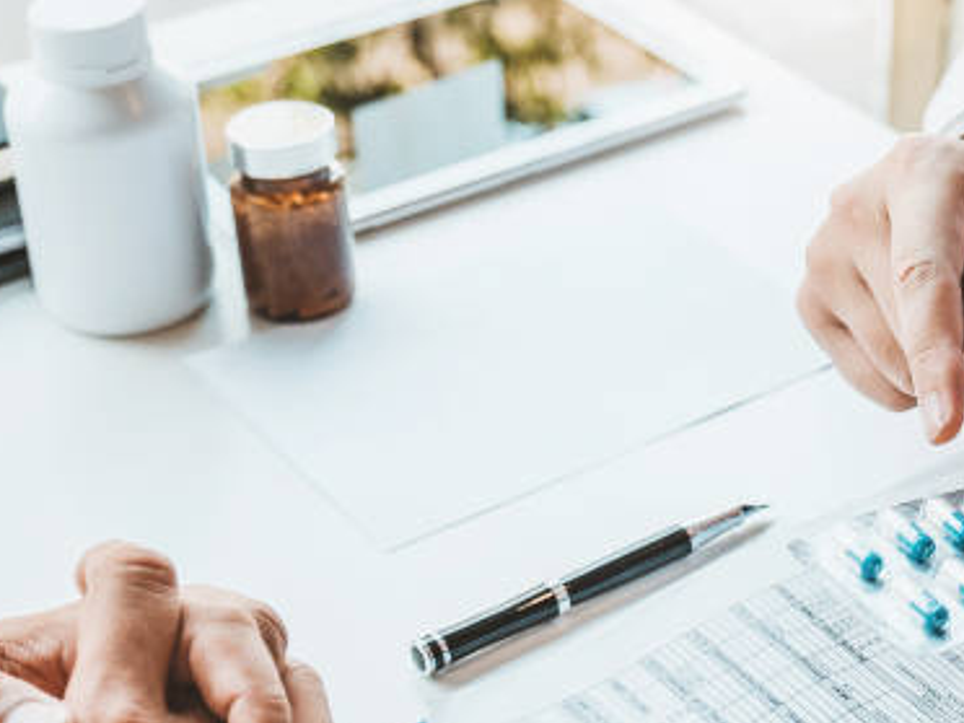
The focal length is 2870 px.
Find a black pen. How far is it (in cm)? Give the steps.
Position in the image: (571, 592)
Opposite edges: (413, 662), (763, 506)
Apparent size = sqrt((763 - 413)^2 + (662 - 506)^2) = 383 px
Physical size: about 11.5 cm
Distance = focal length * physical size / apparent size = 2870 * 11.5 / 383 = 86.2 cm
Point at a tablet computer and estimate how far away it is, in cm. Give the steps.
Position in the image: (465, 89)
Opposite edges: (200, 104), (734, 84)
Apparent size = sqrt((734 - 200)^2 + (104 - 84)^2) = 534 px
Physical size: about 21.0 cm
Distance = focal length * physical size / apparent size = 2870 * 21.0 / 534 = 112.9 cm
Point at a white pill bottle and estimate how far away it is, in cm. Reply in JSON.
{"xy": [107, 167], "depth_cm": 95.1}
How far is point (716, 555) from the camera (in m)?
0.889
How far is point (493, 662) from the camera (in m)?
0.853
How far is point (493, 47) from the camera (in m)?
1.153
